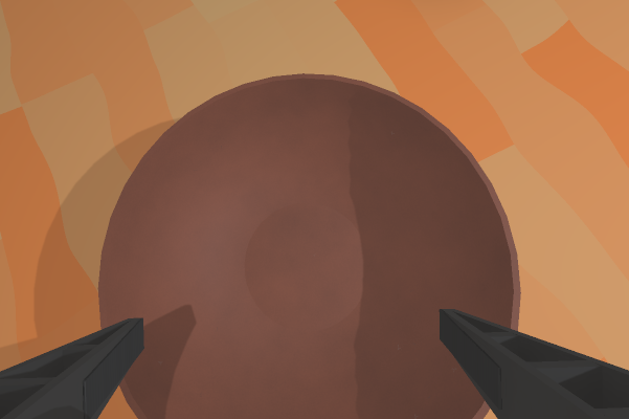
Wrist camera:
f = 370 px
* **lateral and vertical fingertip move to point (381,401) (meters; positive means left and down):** [-0.045, +0.071]
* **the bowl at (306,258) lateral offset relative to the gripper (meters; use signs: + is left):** -0.010
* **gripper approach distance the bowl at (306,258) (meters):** 0.126
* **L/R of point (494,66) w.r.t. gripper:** right
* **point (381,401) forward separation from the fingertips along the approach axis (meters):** 0.074
